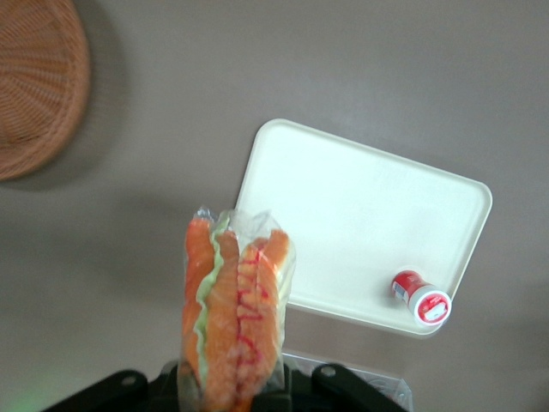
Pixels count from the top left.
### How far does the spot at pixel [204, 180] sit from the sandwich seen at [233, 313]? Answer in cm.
Just about 39.8 cm.

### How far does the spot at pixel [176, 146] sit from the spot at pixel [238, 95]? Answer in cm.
Just about 11.1 cm.

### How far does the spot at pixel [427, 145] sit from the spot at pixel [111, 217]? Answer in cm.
Just about 47.5 cm.

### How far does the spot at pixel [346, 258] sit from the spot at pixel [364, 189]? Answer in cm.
Just about 11.0 cm.

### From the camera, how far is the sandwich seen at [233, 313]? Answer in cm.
Somewhere near 9.8 cm.

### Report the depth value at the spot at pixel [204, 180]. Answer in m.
I'd say 0.478 m.

